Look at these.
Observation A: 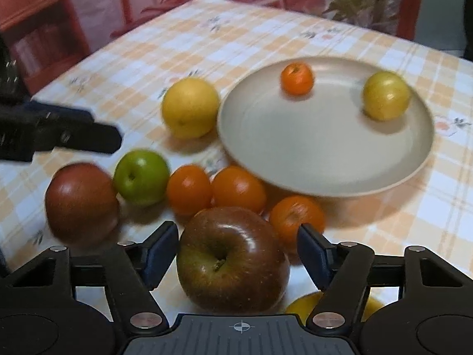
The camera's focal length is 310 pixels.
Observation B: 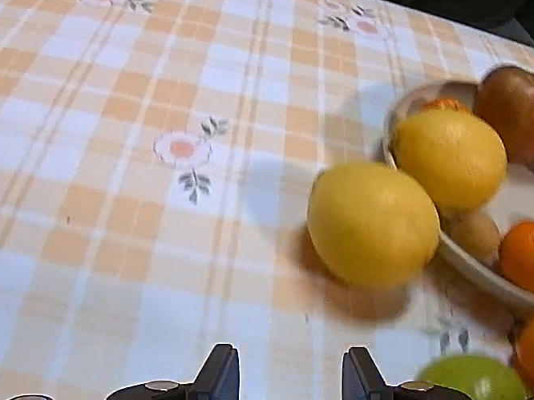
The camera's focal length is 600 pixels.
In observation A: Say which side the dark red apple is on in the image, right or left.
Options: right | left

left

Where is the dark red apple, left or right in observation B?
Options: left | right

right

